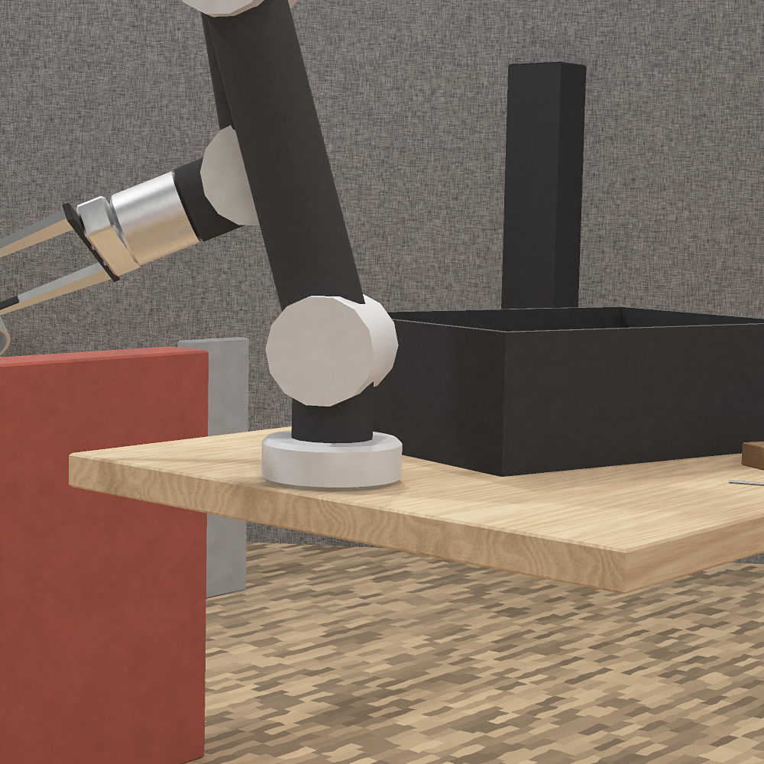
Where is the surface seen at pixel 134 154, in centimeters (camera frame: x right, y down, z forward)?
(-70.0, -64.2, 467.2)

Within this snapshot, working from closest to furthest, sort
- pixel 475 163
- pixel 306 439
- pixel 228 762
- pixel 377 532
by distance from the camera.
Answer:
pixel 377 532, pixel 306 439, pixel 228 762, pixel 475 163

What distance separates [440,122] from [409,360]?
3.185m

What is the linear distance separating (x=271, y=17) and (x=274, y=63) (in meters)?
0.035

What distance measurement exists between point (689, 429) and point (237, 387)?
2650 millimetres

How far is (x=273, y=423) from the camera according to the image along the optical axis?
4.706m

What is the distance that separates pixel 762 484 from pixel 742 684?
2161 mm

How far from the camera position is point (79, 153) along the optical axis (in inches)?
184.59

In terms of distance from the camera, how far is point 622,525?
1.167m

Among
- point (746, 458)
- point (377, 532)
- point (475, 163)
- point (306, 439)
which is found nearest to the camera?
point (377, 532)

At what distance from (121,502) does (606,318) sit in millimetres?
1162

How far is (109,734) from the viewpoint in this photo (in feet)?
8.882

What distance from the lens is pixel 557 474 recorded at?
4.552 ft

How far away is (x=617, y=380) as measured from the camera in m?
1.437

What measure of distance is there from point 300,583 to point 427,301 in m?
0.900

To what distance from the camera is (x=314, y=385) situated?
4.200 ft

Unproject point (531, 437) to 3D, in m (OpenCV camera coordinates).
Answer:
(0.125, 0.046, 1.385)

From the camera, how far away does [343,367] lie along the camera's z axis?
4.179 ft

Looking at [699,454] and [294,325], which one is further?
[699,454]

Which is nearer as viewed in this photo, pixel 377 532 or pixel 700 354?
pixel 377 532

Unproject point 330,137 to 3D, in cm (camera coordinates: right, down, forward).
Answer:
(-14.4, -68.0, 460.8)

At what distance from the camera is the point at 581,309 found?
174.5 cm

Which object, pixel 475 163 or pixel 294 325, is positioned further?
pixel 475 163
